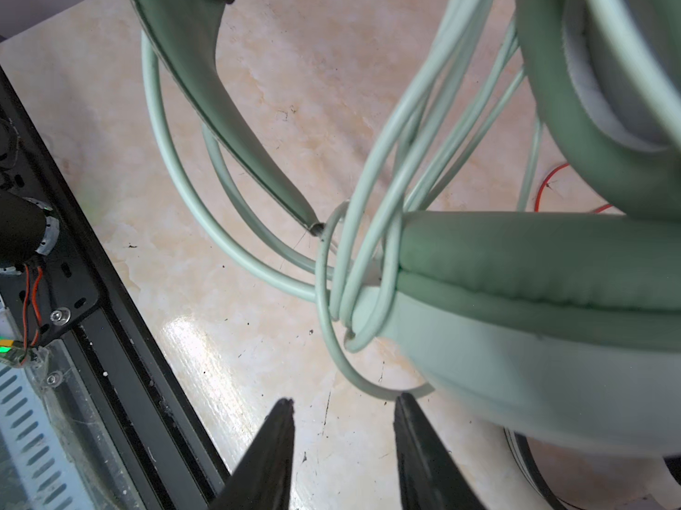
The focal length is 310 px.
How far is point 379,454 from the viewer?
281mm

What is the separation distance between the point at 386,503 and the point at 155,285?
0.911 feet

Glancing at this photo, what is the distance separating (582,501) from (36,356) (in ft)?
1.60

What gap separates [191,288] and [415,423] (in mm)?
281

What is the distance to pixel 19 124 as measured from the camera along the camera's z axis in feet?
1.12

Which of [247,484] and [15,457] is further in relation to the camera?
[15,457]

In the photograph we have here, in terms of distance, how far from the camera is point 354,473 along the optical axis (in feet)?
0.91

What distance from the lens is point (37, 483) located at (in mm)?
268

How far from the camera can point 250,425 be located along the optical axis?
11.18 inches

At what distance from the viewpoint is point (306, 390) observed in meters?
0.29

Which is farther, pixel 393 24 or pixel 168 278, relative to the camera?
pixel 393 24

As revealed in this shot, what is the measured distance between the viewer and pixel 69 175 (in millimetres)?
331

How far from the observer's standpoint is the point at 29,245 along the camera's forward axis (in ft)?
0.93

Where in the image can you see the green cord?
(348, 239)

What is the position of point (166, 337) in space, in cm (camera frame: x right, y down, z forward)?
(-16.3, 7.1, 29.8)

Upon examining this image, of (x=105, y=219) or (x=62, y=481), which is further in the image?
(x=105, y=219)

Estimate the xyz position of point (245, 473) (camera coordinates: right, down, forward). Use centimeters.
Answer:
(-2.0, 4.3, 6.9)

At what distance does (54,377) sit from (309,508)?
243 mm
